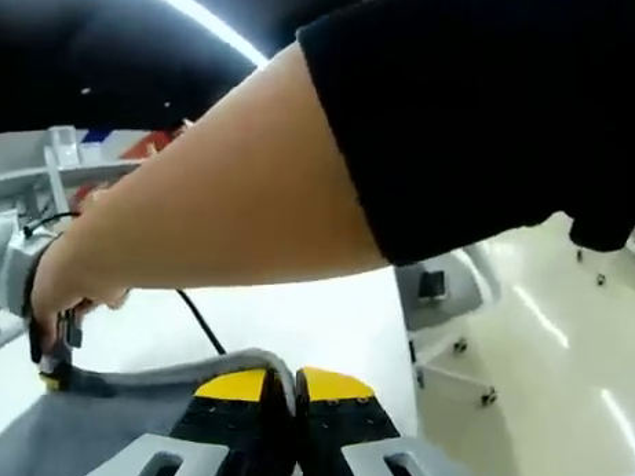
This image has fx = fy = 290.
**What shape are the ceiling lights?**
Long, thin strips

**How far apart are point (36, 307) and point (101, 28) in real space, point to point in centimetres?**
roughly 285cm

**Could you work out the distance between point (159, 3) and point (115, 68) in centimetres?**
roughly 91cm

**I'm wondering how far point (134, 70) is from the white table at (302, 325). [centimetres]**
roughly 354cm

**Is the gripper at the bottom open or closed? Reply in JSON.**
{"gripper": "closed"}

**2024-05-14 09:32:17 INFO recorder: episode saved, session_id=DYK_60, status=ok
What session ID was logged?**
DYK_60

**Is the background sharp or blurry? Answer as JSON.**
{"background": "blurry"}

